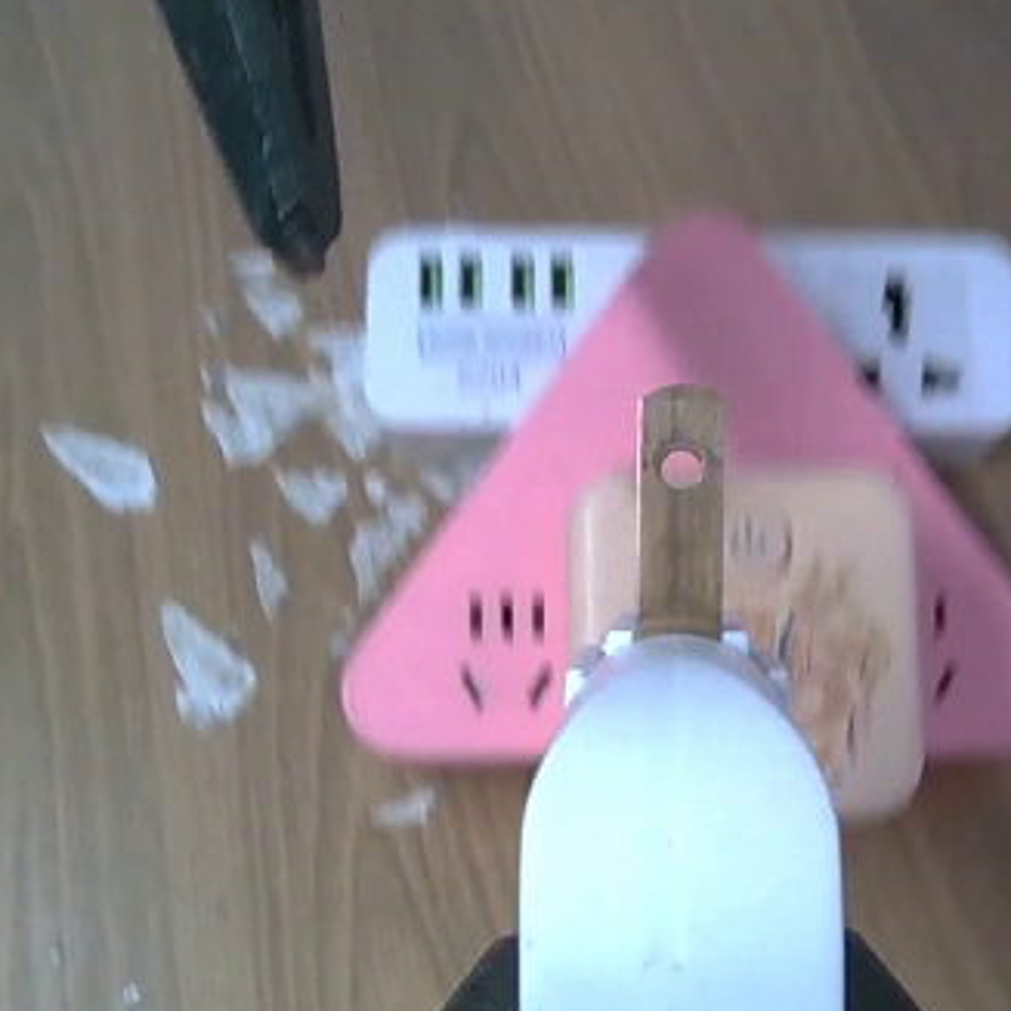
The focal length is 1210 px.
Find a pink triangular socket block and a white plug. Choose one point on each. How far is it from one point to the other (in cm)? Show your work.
Pink triangular socket block: at (459, 666), depth ≈ 24.4 cm
White plug: at (684, 929), depth ≈ 6.0 cm
Difference across the image ≈ 4.4 cm
Depth difference = 24.4 - 6.0 = 18.4 cm
Total distance = √(difference across the image² + depth difference²) = √(4.4² + 18.4²) = 18.9 cm
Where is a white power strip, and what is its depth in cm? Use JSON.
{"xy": [477, 310], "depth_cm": 28.7}
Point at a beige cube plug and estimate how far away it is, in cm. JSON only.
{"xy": [814, 536], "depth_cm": 19.4}
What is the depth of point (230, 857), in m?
0.26
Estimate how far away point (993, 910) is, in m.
0.26
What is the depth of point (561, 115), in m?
0.38
